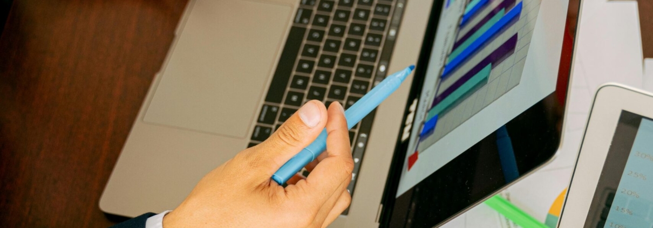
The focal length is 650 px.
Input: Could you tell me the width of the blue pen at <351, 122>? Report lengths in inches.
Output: 0.5in.
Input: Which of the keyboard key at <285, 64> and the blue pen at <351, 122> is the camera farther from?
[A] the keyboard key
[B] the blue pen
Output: [A]
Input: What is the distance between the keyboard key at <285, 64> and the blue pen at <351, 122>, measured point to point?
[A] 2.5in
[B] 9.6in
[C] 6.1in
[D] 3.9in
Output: [B]
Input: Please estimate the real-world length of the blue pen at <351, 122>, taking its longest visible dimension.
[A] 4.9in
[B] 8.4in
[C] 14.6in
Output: [A]
